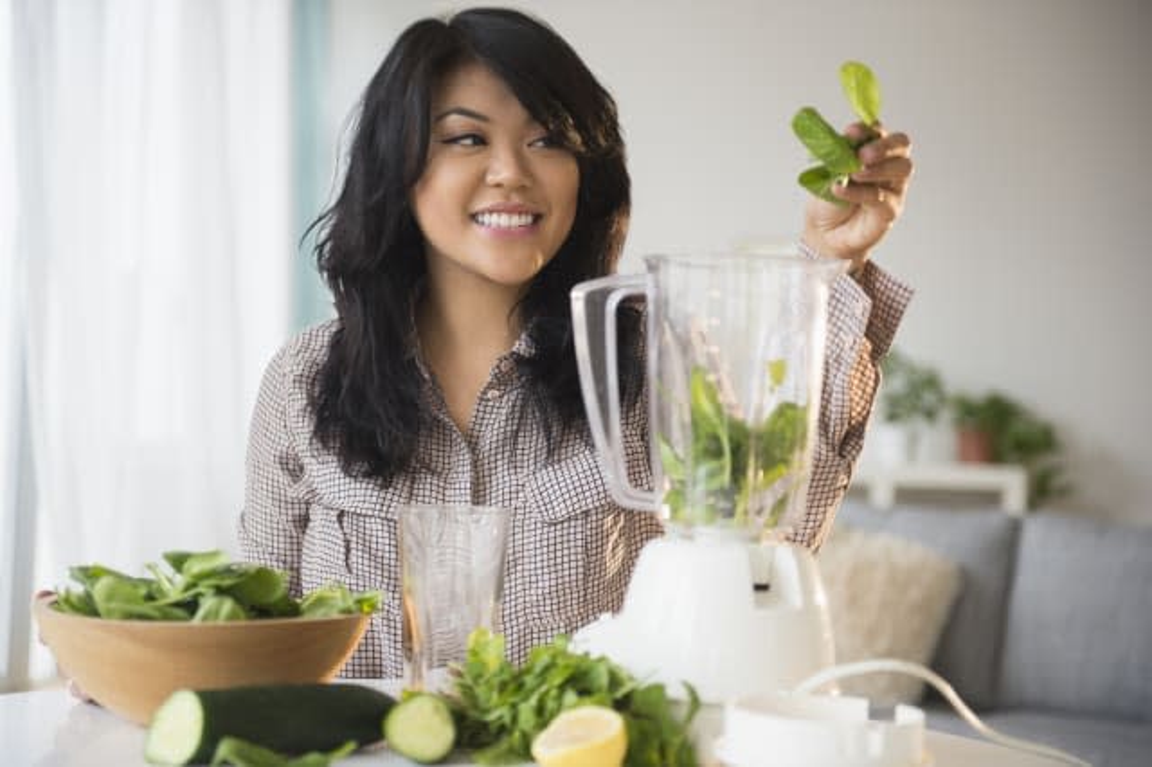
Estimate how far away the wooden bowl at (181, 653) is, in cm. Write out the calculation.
Endpoints: (33, 617), (363, 637)
Real size ≈ 23.0 cm
Size in the image = √((363 - 33)² + (637 - 617)²) = 331 px
Focal length ≈ 1430 px
Distance from the camera = focal length · real size / size in the image = 1430 · 23.0 / 331 = 99.4 cm
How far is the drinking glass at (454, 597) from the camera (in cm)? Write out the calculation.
Endpoints: (445, 503), (445, 689)
Real size ≈ 13.2 cm
Size in the image = 689 - 503 = 186 px
Distance from the camera = focal length · real size / size in the image = 1430 · 13.2 / 186 = 101.5 cm
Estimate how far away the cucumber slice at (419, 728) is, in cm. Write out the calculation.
Endpoints: (383, 728), (456, 728)
Real size ≈ 4.8 cm
Size in the image = 456 - 383 = 73 px
Distance from the camera = focal length · real size / size in the image = 1430 · 4.8 / 73 = 94.0 cm
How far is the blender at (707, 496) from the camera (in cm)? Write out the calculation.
Endpoints: (707, 256), (707, 703)
Real size ≈ 32.4 cm
Size in the image = 703 - 256 = 447 px
Distance from the camera = focal length · real size / size in the image = 1430 · 32.4 / 447 = 103.7 cm
